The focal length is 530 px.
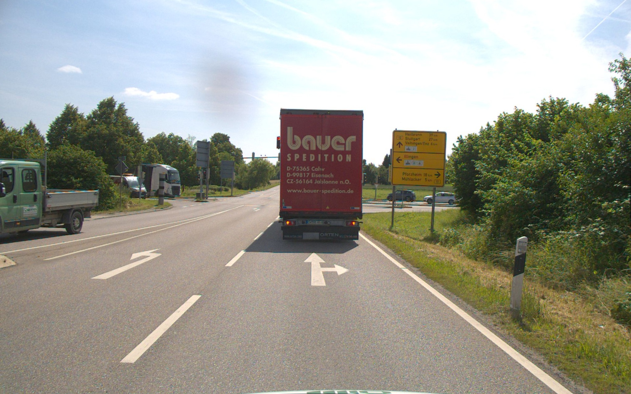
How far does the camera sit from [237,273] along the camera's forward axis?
981 cm

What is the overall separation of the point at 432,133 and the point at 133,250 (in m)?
15.9

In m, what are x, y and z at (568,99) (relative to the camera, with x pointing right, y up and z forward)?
(9.88, 3.57, 21.19)

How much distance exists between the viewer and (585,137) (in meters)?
14.6

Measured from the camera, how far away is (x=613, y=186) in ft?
38.3

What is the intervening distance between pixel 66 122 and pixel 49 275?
5299 cm

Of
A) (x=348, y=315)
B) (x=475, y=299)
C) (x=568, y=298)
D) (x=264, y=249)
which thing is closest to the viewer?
(x=348, y=315)

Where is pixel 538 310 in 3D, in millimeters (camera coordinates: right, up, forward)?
(2701, -1379, 6587)

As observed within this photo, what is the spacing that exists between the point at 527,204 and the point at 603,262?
4.82 meters

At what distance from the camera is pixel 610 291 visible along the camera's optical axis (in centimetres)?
922

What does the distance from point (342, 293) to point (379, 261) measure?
4026 mm

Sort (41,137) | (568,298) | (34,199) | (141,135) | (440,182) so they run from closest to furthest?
(568,298) → (34,199) → (440,182) → (141,135) → (41,137)

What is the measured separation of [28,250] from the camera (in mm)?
12701

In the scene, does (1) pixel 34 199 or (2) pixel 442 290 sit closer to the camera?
(2) pixel 442 290

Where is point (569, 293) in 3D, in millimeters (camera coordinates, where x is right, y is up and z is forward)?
(4820, -1831, 10265)

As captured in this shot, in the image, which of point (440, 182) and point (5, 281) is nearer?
point (5, 281)

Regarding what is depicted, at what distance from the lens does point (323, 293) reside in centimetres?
815

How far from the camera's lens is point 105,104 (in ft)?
178

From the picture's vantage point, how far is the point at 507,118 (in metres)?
21.3

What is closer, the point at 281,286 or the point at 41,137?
the point at 281,286

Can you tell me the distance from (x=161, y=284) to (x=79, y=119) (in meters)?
55.2

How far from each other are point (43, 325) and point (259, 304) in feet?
8.83

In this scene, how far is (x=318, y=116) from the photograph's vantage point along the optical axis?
16.1 metres
